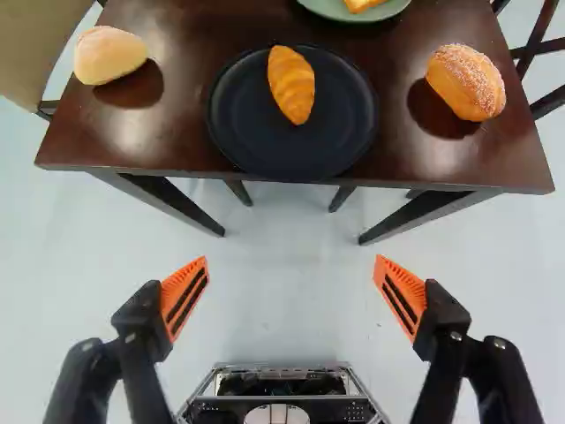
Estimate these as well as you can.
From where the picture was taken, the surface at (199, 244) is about 98.0 centimeters away.
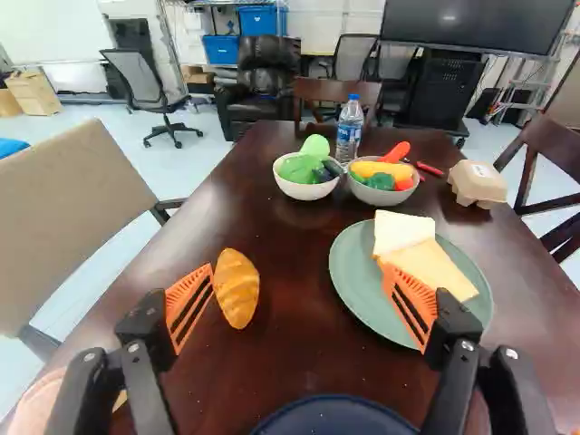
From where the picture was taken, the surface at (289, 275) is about 37.4 centimeters away.
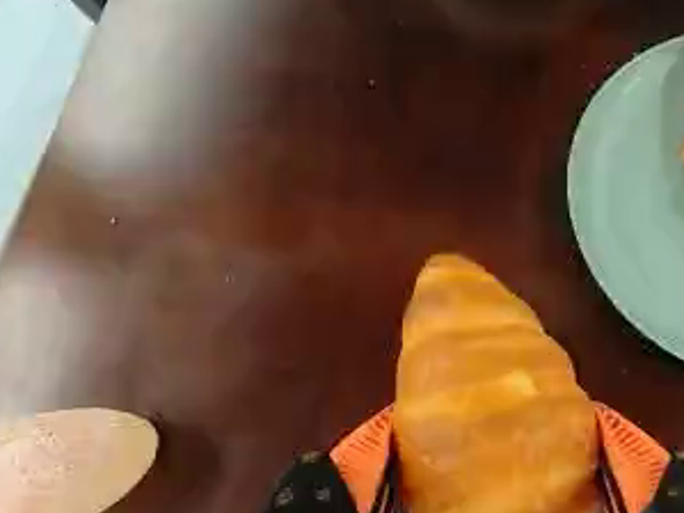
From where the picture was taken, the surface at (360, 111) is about 41.7 centimeters away.
